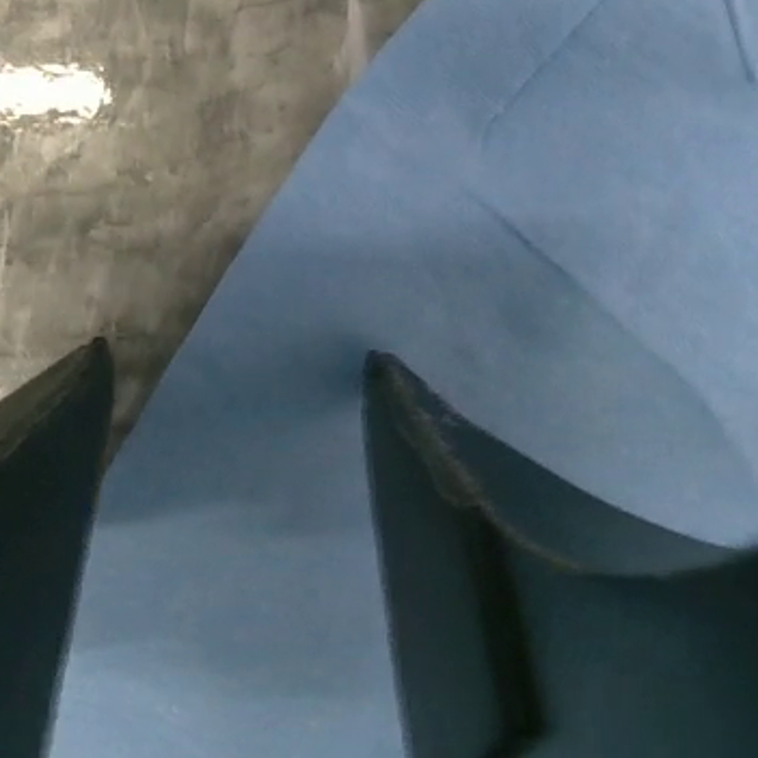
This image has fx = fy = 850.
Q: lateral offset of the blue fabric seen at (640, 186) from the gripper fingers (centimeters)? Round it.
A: 7 centimetres right
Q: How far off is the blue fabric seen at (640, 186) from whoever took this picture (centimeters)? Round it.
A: 16 centimetres
